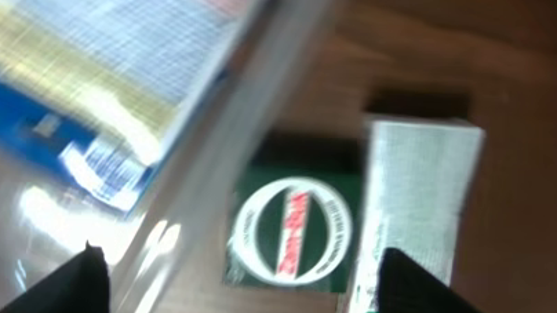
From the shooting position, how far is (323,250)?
0.22 meters

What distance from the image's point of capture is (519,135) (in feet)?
0.81

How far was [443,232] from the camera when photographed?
0.740ft

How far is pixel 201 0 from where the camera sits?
6.39 inches

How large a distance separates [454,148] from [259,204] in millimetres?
94

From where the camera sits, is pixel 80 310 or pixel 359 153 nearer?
pixel 80 310

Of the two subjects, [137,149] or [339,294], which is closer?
[137,149]

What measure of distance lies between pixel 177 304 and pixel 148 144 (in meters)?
0.12

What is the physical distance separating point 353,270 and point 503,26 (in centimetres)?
14.3

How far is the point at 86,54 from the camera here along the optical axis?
15.7cm

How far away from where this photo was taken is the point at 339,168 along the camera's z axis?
0.734 feet

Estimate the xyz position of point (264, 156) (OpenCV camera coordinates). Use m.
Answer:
(-0.008, 0.000, 0.233)

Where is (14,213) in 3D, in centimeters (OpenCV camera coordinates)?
(-13.8, 3.0, 22.6)

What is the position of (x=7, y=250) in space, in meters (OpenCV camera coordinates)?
(-0.145, 0.050, 0.231)

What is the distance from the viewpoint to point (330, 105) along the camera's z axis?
0.23 m

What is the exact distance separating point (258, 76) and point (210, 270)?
0.11 meters

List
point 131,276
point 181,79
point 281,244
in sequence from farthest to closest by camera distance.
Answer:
point 131,276
point 281,244
point 181,79

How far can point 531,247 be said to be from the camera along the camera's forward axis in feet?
0.87

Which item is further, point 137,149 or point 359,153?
point 359,153

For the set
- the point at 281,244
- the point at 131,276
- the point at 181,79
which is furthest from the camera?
the point at 131,276

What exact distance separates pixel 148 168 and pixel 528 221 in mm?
209

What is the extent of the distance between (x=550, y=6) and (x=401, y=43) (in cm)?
7.7

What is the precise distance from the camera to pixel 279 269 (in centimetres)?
22.4
